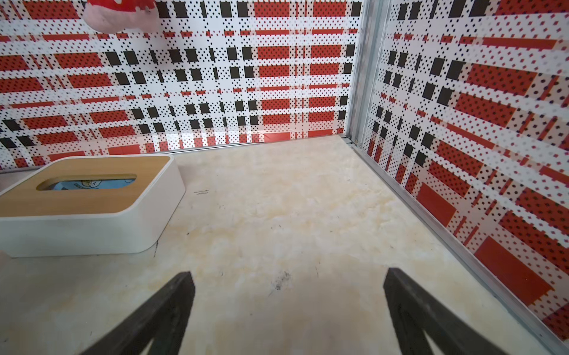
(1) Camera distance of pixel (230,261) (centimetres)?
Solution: About 23.2 cm.
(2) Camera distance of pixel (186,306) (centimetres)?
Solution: About 9.4 cm.
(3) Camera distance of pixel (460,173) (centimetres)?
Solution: About 29.0 cm.
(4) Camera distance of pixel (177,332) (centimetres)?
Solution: About 8.6 cm.
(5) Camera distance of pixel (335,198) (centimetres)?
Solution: About 31.4 cm.
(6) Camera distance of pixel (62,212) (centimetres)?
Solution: About 21.3 cm.
